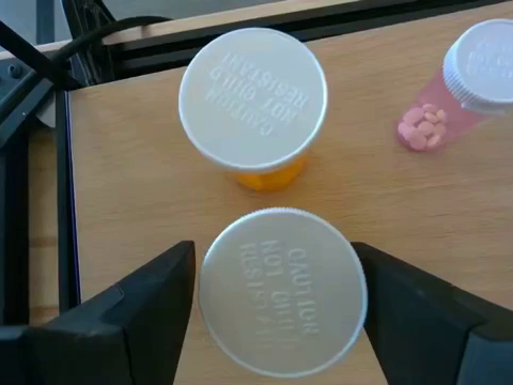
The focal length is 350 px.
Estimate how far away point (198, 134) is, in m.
0.103
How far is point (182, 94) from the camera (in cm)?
10.5
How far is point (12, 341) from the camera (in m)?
0.035
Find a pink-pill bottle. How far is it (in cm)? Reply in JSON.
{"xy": [479, 79], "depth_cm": 9.8}
